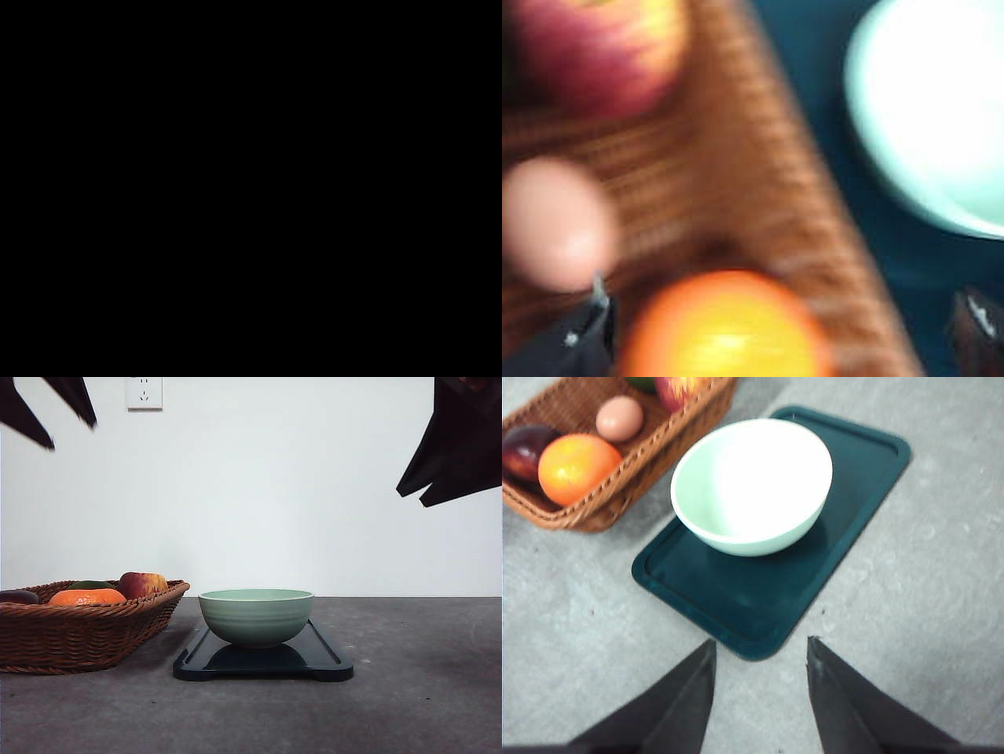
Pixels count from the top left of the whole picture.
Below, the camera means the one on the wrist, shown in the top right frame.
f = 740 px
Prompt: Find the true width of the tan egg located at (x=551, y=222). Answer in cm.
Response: 4.7 centimeters

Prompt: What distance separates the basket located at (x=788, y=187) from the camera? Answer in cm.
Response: 32.1 centimeters

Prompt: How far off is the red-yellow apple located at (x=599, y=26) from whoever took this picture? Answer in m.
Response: 0.305 meters

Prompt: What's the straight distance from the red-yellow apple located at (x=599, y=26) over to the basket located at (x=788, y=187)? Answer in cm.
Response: 10.3 centimeters

